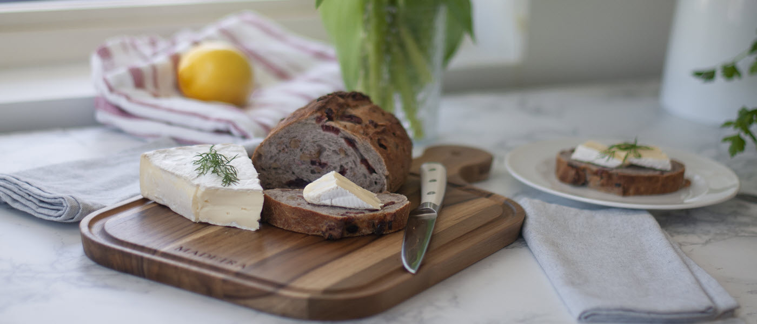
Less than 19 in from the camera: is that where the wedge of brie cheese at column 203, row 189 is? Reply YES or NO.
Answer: NO
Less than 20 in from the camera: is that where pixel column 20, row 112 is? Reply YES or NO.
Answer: NO
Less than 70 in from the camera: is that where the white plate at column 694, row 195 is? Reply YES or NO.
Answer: YES
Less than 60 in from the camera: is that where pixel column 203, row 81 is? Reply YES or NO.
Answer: YES
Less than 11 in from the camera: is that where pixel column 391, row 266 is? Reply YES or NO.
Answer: NO
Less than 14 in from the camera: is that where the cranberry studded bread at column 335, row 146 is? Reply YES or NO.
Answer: NO
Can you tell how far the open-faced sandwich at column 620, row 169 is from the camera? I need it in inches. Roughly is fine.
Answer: 31 in
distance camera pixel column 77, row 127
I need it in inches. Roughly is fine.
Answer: 40 in
